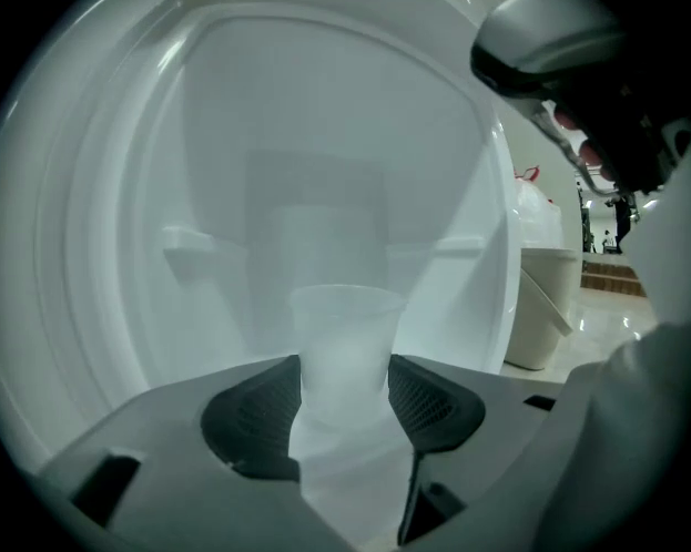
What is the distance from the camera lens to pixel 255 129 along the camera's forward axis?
0.519ft

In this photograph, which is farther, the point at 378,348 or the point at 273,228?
the point at 273,228

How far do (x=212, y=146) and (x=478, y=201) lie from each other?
0.32m

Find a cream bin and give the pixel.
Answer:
(539, 316)

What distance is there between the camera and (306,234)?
209 mm

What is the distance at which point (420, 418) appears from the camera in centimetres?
6.1

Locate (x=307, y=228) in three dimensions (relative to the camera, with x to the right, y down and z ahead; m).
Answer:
(-0.049, -0.061, 0.209)

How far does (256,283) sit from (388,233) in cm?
20.6

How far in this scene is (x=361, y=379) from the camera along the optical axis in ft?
0.25

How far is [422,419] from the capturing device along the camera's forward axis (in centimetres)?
6.0

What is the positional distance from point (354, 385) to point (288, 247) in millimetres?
172

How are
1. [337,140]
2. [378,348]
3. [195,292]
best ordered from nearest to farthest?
[378,348], [195,292], [337,140]

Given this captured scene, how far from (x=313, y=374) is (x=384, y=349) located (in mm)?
40

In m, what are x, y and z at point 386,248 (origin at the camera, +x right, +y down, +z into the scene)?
(0.066, -0.044, 0.261)

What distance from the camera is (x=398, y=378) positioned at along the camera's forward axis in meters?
0.08

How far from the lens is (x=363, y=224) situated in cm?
24.0

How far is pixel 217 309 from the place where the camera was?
0.17m

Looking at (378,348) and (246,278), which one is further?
(246,278)
